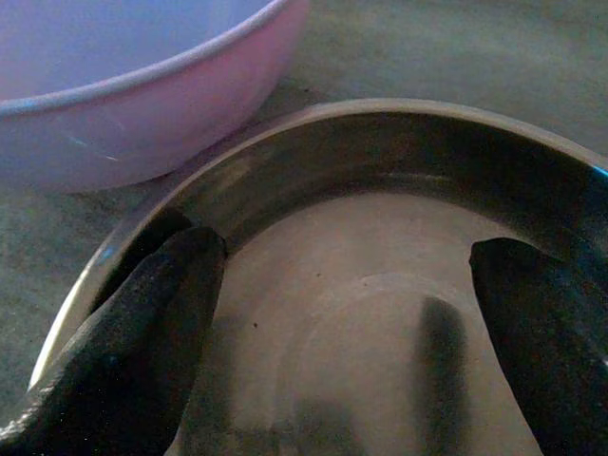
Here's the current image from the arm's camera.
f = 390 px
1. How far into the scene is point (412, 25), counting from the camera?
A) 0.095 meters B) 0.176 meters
B
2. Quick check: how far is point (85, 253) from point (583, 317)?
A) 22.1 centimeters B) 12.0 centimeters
B
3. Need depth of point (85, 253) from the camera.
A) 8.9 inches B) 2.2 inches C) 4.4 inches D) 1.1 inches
C
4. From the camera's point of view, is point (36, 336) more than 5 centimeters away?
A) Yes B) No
A
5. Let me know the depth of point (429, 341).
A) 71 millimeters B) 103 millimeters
B
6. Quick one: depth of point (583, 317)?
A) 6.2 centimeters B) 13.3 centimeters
A
